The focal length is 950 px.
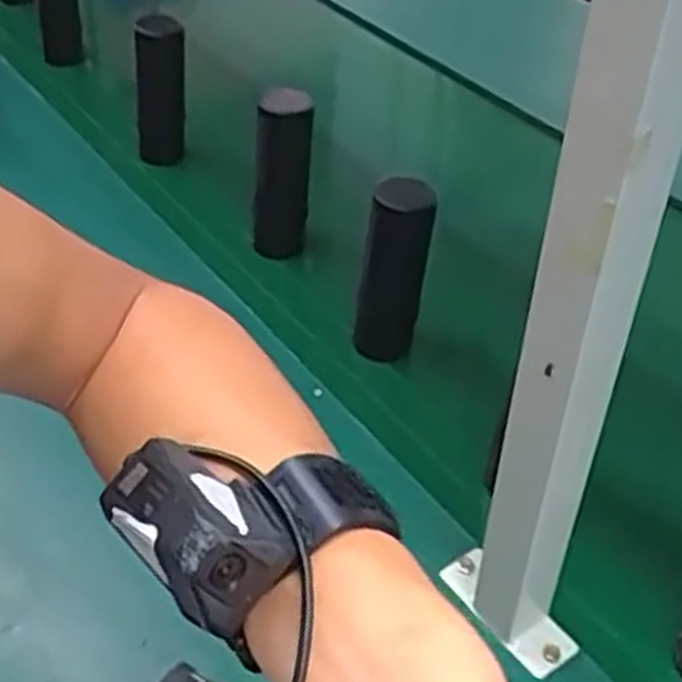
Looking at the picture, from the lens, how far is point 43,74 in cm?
135.5

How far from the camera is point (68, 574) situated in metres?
0.69

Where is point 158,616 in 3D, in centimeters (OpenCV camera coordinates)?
(-12.7, 19.2, 66.6)

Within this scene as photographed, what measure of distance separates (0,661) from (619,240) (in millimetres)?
755

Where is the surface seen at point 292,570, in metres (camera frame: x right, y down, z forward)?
(-0.015, 0.070, 0.294)

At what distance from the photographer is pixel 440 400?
2.758ft

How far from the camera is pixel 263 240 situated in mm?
996

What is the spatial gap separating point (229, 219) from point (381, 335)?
279 millimetres

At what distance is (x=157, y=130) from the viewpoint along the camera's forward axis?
1053 millimetres

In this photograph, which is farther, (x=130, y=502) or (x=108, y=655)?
(x=108, y=655)

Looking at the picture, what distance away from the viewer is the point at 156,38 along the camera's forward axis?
103.0 centimetres

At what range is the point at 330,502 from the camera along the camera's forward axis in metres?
0.30

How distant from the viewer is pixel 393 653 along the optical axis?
0.27 metres

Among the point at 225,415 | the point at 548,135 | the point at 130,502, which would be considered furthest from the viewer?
the point at 548,135

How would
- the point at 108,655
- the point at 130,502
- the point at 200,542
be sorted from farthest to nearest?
the point at 108,655, the point at 130,502, the point at 200,542

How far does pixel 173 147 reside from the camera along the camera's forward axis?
1085 millimetres

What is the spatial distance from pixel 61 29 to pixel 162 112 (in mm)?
345

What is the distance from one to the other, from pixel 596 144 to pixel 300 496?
21.0 cm

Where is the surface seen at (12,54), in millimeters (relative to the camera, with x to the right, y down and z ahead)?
(-477, -416, 1353)

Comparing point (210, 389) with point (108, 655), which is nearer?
point (210, 389)

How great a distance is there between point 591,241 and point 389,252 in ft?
1.31

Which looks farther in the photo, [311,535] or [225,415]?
[225,415]
